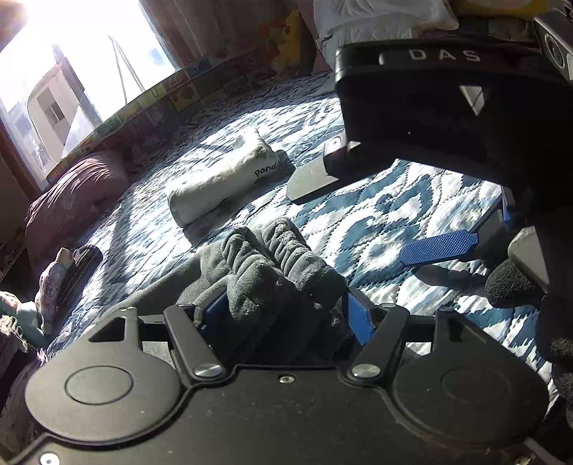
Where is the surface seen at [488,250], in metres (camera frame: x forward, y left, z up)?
(0.123, -0.117, -0.012)

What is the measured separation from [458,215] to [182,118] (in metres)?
1.776

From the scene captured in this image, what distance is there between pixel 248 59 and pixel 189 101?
49.4 centimetres

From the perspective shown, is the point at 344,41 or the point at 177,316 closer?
the point at 177,316

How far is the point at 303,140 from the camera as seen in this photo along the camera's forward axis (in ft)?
1.651

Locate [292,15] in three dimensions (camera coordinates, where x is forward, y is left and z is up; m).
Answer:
(1.266, -0.030, 1.339)

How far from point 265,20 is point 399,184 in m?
1.877

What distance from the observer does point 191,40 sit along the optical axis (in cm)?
133.1

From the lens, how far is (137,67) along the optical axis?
1.300 metres

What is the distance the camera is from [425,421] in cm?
3.9

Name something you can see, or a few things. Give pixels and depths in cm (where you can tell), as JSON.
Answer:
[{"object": "dark grey fleece garment", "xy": [272, 265]}, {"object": "blue-and-white quilt", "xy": [405, 200], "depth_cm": 24.2}, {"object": "rolled white garment", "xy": [222, 189], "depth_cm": 41.0}, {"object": "white pillow", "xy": [376, 17], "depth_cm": 55.3}, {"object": "maroon pillow", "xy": [72, 200], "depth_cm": 96.3}]

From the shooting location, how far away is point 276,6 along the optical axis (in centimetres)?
141.7

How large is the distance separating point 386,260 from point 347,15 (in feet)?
2.637

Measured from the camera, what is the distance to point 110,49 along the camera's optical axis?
112.6cm

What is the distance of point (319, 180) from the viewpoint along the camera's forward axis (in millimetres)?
108

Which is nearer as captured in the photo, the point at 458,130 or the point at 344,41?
the point at 458,130

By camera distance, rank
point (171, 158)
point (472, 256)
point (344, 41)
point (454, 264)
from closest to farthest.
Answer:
point (472, 256), point (454, 264), point (344, 41), point (171, 158)

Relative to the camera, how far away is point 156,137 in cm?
154.8
